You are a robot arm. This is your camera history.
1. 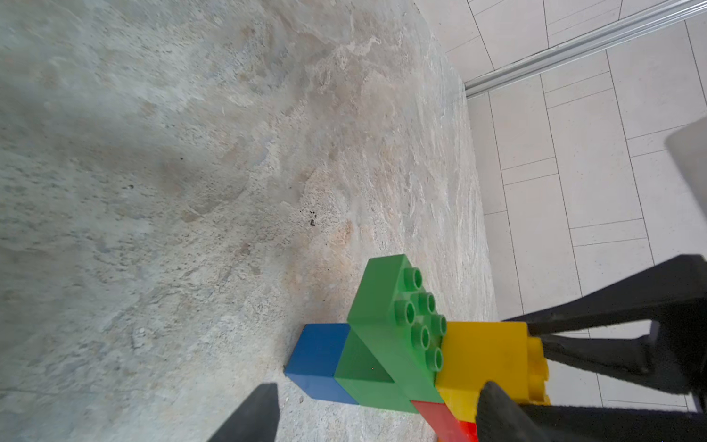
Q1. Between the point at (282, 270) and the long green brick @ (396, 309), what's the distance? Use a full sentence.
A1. The point at (282, 270) and the long green brick @ (396, 309) are 10 cm apart.

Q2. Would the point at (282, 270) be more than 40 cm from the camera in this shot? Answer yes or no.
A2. No.

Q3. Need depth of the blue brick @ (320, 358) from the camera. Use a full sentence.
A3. In this image, the depth of the blue brick @ (320, 358) is roughly 18 cm.

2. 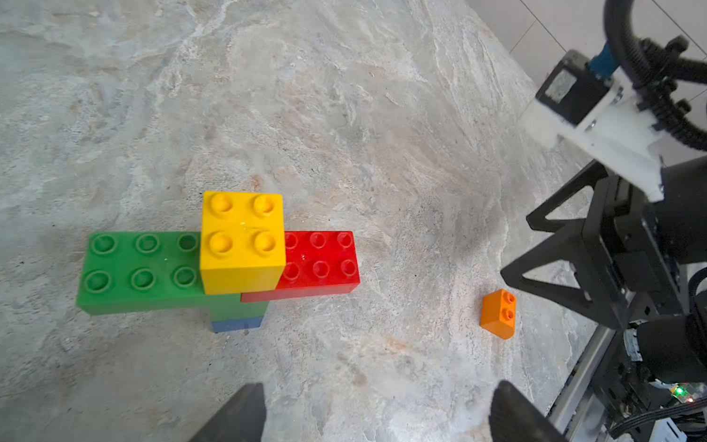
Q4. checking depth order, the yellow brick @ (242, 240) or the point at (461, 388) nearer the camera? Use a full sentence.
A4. Weighing the yellow brick @ (242, 240) against the point at (461, 388) for camera distance, the nearer is the yellow brick @ (242, 240).

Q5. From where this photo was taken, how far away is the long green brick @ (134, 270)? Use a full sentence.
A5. Looking through the camera, the long green brick @ (134, 270) is about 14 cm away.

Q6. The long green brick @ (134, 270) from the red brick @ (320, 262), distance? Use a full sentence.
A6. The long green brick @ (134, 270) and the red brick @ (320, 262) are 8 cm apart.

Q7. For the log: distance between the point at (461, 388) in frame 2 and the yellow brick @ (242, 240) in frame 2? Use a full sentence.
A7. Between the point at (461, 388) in frame 2 and the yellow brick @ (242, 240) in frame 2, the distance is 23 cm.

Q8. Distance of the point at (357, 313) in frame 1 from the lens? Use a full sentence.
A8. The depth of the point at (357, 313) in frame 1 is 12 cm.

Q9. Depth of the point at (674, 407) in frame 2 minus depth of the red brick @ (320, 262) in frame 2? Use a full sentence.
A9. From the camera, the point at (674, 407) in frame 2 is more distant than the red brick @ (320, 262) in frame 2 by 11 cm.

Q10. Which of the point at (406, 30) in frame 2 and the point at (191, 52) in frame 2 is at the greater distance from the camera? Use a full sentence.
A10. Between the point at (406, 30) in frame 2 and the point at (191, 52) in frame 2, the one lying at greater depth is the point at (406, 30) in frame 2.

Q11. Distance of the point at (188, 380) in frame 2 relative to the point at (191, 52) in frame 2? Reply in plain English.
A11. Straight-line distance, the point at (191, 52) in frame 2 to the point at (188, 380) in frame 2: 28 cm.

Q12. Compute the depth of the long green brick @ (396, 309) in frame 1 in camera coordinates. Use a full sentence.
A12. The estimated depth of the long green brick @ (396, 309) in frame 1 from the camera is 12 cm.

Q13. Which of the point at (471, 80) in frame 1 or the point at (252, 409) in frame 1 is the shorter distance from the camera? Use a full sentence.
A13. Checking the point at (471, 80) in frame 1 against the point at (252, 409) in frame 1, the one with less depth is the point at (252, 409) in frame 1.

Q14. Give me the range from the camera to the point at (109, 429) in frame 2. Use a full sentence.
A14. Measured from the camera, the point at (109, 429) in frame 2 is 19 cm away.

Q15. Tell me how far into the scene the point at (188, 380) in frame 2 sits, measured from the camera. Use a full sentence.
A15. The range from the camera to the point at (188, 380) in frame 2 is 21 cm.

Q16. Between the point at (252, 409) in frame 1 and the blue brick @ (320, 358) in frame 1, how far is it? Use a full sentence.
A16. A string stretched from the blue brick @ (320, 358) in frame 1 to the point at (252, 409) in frame 1 would measure 10 cm.

